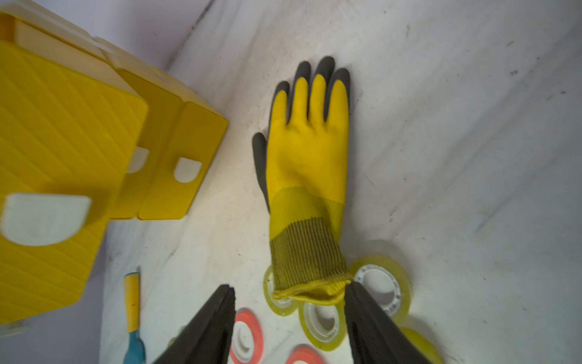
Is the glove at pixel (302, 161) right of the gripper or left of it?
right
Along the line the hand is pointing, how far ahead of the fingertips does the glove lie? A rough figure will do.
13 centimetres
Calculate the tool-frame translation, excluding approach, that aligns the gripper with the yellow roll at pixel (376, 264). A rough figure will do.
right: 7 centimetres, down: 4 centimetres
